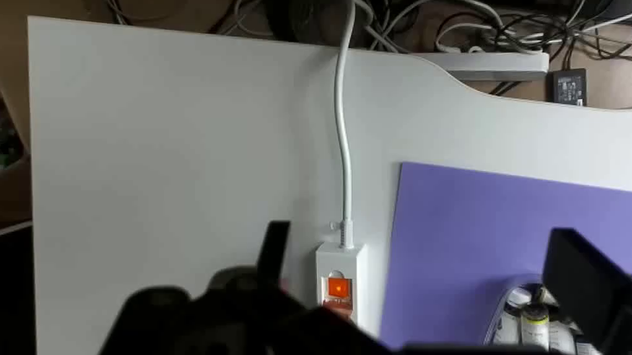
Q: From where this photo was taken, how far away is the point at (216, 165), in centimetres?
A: 55.0 centimetres
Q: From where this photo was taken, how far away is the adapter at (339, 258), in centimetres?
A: 48.0 centimetres
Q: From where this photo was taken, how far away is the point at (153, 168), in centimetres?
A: 57.6 centimetres
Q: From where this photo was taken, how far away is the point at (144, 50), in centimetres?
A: 55.0 centimetres
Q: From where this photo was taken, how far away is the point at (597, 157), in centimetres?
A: 43.5 centimetres
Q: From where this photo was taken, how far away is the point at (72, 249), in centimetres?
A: 63.6 centimetres
